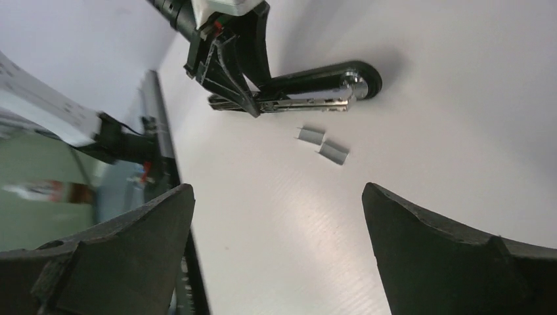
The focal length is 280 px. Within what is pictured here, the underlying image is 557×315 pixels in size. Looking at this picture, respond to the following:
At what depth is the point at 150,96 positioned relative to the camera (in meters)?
0.735

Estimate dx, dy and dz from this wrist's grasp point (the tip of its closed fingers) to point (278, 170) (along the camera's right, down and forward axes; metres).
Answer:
(-0.002, -0.002, 0.193)

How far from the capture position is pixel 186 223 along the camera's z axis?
0.137 meters

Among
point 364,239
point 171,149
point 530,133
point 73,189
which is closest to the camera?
point 530,133

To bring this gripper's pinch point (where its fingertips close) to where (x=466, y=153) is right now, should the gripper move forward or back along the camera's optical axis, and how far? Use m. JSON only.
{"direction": "forward", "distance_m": 0.055}

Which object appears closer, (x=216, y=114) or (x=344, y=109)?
(x=344, y=109)

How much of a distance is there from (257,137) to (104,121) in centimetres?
35.3

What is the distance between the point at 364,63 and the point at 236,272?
284 millimetres

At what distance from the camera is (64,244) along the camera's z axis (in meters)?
0.074

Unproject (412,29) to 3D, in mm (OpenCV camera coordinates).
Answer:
(120, -118, 256)

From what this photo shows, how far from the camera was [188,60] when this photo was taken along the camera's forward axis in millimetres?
310

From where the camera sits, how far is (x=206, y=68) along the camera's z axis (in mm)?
302

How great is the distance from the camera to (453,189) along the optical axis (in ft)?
0.673

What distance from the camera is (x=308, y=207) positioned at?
29.8 centimetres

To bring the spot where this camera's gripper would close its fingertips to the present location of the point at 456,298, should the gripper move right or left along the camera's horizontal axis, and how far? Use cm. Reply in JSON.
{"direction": "right", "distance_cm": 4.7}

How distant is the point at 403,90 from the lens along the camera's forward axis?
249mm

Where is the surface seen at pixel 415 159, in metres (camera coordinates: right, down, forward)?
(0.110, 0.001, 0.229)

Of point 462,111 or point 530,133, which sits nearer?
point 530,133

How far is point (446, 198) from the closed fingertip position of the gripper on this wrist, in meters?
0.138

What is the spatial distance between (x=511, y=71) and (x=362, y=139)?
4.68 inches

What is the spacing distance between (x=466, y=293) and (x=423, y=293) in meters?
0.022

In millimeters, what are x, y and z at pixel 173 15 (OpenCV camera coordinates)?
(-110, -146, 286)

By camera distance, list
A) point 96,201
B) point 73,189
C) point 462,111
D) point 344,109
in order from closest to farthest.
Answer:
point 462,111 < point 344,109 < point 96,201 < point 73,189

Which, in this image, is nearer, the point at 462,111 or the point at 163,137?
the point at 462,111

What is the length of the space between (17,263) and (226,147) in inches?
15.37

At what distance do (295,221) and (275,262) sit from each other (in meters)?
0.053

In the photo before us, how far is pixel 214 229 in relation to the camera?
415 mm
